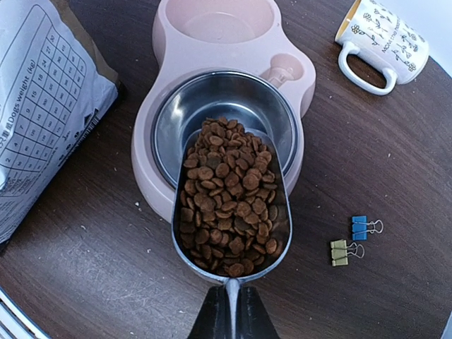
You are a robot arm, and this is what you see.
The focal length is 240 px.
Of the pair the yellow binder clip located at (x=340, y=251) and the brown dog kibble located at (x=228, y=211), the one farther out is the yellow binder clip.
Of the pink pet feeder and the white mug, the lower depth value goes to the pink pet feeder.
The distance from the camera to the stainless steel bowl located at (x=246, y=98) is 20 cm.
